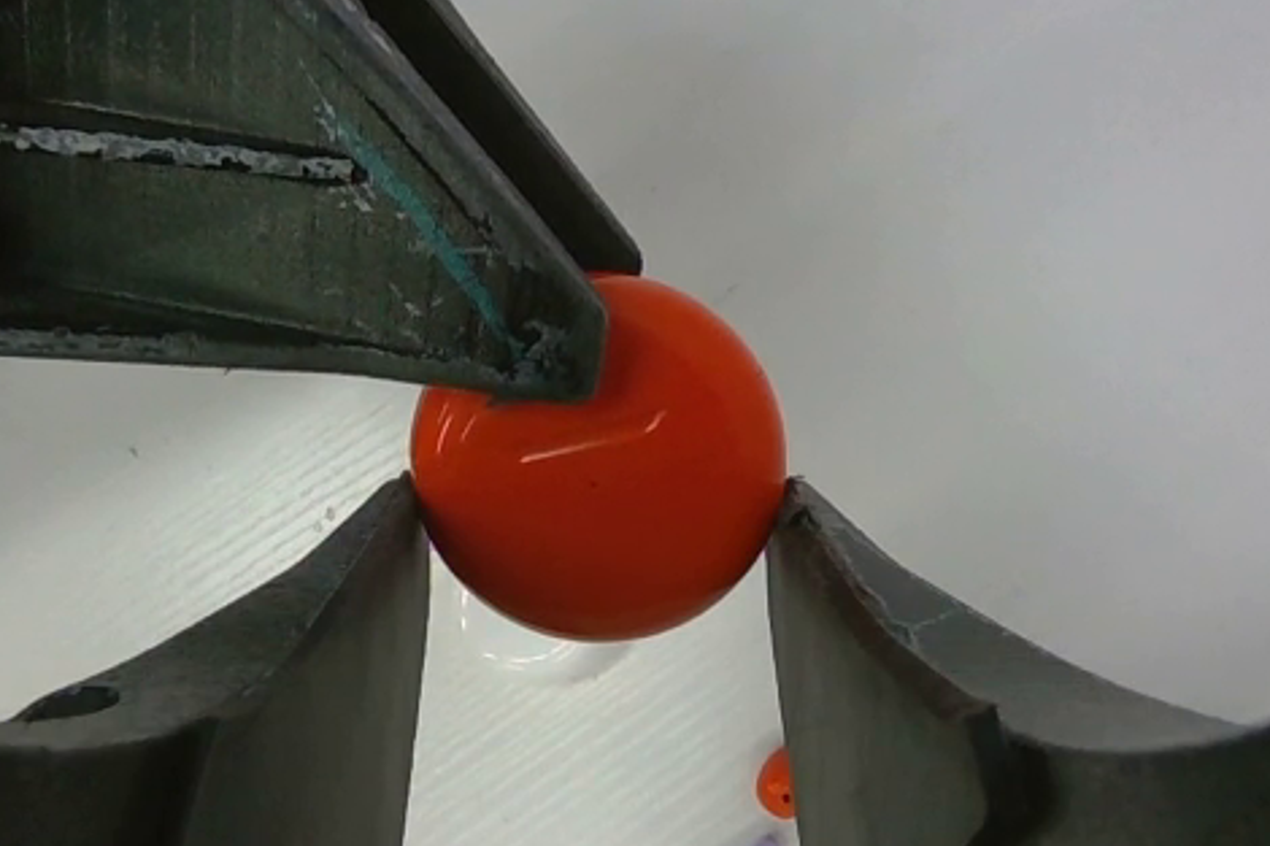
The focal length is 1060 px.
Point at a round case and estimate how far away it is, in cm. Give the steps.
Pixel: (603, 444)
Endpoints: (458, 577), (758, 365)
Size in the image = √((758 - 458)² + (577 - 365)²) = 367 px
Real size ≈ 4.7 cm
Depth = focal length · real size / size in the image = 1060 · 4.7 / 367 = 13.6 cm
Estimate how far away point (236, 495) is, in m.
0.318
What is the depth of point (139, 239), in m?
0.120
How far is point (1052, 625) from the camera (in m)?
0.281
